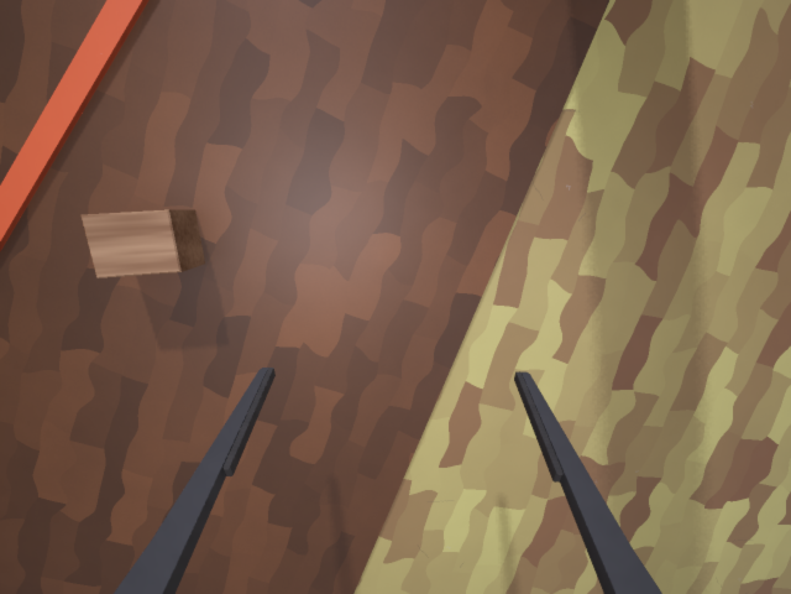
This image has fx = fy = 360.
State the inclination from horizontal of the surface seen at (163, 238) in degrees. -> 0°
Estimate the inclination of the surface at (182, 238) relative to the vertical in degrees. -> 0°
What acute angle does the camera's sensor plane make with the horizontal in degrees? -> 15°
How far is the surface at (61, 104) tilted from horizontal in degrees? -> 0°
